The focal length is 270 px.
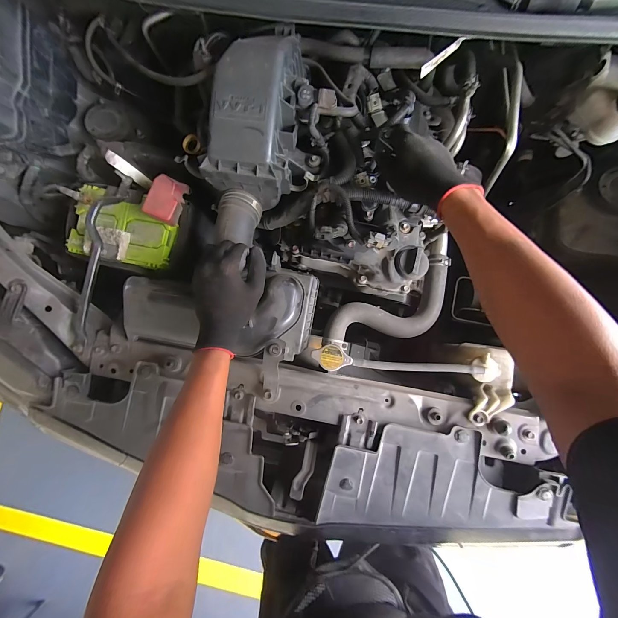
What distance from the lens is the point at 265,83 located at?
15.00 inches

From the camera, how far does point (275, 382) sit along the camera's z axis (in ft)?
1.458

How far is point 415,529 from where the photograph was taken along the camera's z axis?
437mm

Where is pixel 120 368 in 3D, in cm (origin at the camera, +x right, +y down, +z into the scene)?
(-32.3, 10.3, 46.9)

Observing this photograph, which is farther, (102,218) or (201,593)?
(201,593)

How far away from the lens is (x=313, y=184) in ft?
1.482

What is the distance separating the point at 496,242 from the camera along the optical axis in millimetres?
304

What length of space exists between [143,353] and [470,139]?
928 millimetres

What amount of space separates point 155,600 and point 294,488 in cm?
26.1

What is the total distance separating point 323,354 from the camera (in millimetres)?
442

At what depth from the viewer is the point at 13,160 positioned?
0.505m

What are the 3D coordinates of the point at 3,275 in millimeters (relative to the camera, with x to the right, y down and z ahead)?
(-495, -54, 443)

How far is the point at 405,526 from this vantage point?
43.6cm

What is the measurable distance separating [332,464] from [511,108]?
62.9cm

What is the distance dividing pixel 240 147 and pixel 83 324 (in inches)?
15.46

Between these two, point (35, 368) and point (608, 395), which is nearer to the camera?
point (608, 395)

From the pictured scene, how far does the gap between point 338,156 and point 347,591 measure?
28.25 inches

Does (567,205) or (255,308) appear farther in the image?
(567,205)

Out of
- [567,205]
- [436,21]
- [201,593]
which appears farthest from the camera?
[201,593]

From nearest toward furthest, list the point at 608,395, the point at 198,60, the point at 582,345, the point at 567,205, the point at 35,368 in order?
the point at 608,395, the point at 582,345, the point at 198,60, the point at 35,368, the point at 567,205

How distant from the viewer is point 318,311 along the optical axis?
0.865 metres

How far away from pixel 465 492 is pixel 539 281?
0.345 m

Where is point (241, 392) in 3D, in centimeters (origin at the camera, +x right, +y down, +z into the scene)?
(-11.2, 13.9, 45.4)
